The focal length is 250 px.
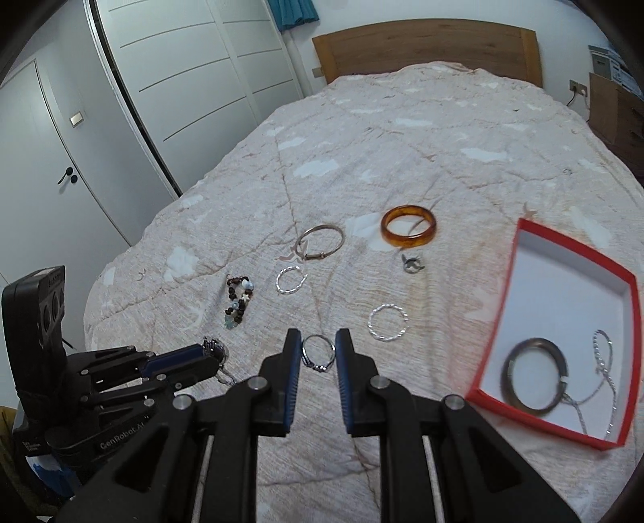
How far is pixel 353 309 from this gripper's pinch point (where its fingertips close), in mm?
126

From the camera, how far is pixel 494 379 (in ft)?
0.512

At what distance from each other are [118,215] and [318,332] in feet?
5.064

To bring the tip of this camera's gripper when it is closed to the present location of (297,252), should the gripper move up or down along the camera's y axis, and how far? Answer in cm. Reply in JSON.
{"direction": "up", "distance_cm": 6.1}

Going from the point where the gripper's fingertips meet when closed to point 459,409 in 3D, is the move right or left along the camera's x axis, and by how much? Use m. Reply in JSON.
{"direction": "right", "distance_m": 0.043}

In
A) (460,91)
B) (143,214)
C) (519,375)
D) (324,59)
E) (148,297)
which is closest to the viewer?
(519,375)

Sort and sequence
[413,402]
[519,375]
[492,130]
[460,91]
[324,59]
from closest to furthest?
[413,402], [519,375], [492,130], [460,91], [324,59]

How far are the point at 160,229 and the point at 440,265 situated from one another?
2.103 ft

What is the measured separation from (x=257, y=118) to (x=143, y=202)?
0.853 m

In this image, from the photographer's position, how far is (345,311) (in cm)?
25.1

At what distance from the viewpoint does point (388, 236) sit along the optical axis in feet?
0.976

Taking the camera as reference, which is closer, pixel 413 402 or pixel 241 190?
pixel 413 402

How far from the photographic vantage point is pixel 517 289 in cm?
19.8

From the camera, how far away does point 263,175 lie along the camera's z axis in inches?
21.96

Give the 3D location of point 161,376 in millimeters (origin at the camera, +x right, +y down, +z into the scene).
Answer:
(-103, 69, 127)

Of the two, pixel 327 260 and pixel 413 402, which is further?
pixel 327 260

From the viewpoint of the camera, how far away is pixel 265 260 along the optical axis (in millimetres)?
336

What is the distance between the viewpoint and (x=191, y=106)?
909 mm

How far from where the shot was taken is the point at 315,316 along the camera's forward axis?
26.2 centimetres

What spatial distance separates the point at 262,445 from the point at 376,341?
150 millimetres

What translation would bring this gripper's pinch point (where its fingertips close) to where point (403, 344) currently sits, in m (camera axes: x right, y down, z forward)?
(0.076, 0.031, 0.079)

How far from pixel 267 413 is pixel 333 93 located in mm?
1409

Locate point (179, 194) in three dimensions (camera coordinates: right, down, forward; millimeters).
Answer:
(-669, -368, 1012)

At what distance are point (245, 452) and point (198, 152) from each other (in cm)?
131.9

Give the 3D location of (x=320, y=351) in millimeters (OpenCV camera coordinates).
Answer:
(2, 78, 234)

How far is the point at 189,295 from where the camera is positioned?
0.345m

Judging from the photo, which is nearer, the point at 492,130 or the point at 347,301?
the point at 347,301
